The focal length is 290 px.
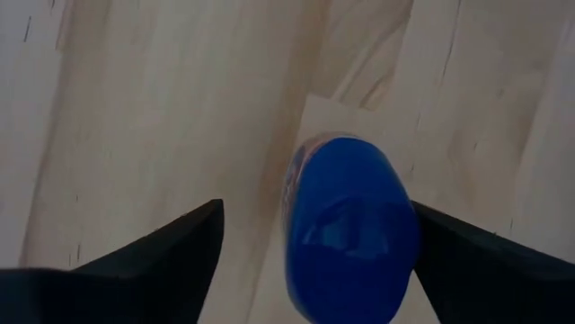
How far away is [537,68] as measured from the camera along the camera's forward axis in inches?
6.99

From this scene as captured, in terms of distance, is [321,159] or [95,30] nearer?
[321,159]

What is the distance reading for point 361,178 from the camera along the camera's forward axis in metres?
0.094

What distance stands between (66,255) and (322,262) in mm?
168

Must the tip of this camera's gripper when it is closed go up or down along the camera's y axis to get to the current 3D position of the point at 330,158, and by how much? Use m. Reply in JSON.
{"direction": "up", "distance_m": 0.021}

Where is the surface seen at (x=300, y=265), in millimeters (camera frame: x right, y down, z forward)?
(3, 30, 87)

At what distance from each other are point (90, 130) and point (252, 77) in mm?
99

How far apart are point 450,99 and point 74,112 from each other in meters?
0.223

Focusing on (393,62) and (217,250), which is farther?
(393,62)

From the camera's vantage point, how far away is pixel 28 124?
16.5cm

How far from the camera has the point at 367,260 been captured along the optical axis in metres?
0.088

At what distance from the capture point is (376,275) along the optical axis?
8.9cm

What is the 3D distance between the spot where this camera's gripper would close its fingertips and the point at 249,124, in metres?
0.082

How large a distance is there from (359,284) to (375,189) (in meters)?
0.030

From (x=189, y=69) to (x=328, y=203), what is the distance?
4.90 inches

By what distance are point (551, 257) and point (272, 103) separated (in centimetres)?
13.9

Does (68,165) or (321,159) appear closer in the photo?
(321,159)

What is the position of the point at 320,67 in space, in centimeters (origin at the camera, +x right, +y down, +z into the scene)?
(1.8, -5.7, 17.1)

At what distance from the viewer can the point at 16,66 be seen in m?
0.162

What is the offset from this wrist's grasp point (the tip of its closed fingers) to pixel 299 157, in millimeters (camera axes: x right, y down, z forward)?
(-4, -23, 60)

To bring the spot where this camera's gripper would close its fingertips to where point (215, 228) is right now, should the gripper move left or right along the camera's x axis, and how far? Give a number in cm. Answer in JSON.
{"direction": "left", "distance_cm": 3.4}

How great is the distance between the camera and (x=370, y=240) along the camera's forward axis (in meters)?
0.087

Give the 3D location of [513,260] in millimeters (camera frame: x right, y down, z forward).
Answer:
(49, 21, 63)

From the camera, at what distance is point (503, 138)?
18.0 cm

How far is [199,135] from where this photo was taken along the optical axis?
171mm
